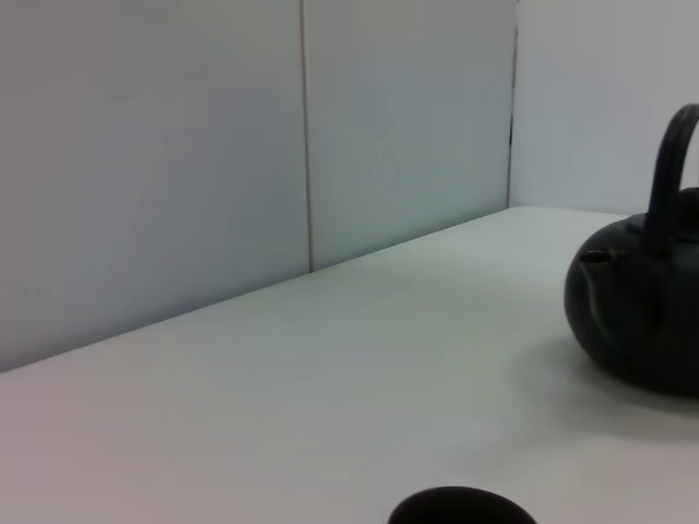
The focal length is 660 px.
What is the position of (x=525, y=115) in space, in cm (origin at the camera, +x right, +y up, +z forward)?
(24.1, 19.7, 87.8)

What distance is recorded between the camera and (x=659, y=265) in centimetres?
34.4

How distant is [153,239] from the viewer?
1.622 feet

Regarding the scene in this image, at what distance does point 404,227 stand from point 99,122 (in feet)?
1.228

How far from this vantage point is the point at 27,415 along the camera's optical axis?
369 mm

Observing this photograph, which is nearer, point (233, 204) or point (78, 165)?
point (78, 165)

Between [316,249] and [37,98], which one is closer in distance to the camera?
[37,98]

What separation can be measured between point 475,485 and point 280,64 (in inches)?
15.32

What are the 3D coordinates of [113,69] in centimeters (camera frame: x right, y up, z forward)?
(-15.3, 13.1, 44.8)

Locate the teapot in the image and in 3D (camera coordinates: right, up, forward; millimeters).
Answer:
(643,307), at (151, -21, 336)

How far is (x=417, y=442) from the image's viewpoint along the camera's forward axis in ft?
1.079

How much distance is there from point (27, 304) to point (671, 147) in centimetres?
39.1

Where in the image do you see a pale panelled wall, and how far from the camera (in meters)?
[220,164], 0.529 meters

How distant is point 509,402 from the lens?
0.367m

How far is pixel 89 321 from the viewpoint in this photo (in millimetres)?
467

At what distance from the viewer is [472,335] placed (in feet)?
1.520

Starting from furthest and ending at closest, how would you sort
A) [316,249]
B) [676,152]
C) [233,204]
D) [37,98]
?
[316,249], [233,204], [37,98], [676,152]

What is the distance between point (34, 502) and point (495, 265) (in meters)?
0.455

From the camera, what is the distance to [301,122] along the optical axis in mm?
589
